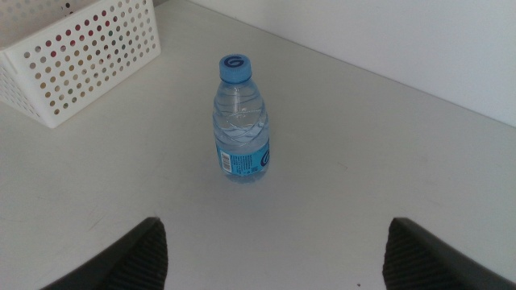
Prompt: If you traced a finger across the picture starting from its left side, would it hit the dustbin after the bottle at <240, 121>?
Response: No

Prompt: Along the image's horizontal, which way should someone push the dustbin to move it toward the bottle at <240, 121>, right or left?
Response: Right

